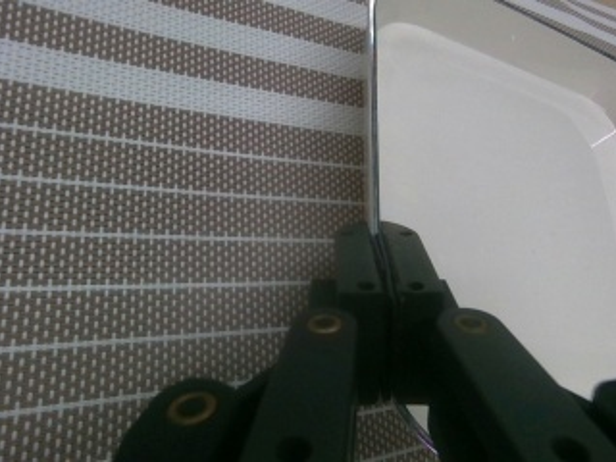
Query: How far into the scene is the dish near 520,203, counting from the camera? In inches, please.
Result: 6.5 inches
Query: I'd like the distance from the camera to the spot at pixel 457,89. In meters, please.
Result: 0.166 meters
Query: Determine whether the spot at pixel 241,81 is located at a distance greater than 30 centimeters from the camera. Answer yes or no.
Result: no
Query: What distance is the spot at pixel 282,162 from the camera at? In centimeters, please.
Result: 12.8 centimeters
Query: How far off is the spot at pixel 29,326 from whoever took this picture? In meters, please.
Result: 0.093 meters
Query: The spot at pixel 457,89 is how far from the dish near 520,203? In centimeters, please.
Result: 5.3 centimeters
